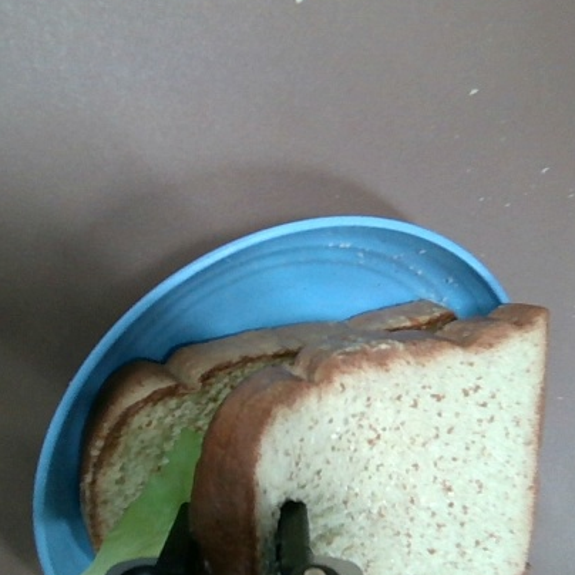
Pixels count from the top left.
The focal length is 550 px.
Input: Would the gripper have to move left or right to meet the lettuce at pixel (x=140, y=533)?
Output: left
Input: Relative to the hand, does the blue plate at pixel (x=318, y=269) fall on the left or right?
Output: right
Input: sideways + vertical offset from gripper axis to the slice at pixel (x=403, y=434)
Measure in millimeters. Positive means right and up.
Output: [49, 29]
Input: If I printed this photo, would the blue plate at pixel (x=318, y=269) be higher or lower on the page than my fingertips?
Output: Higher
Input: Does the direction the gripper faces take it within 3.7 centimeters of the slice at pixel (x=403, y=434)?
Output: Nope
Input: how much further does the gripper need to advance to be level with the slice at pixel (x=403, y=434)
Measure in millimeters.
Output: 5
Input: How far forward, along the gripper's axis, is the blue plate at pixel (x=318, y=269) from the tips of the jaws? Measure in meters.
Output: 0.042
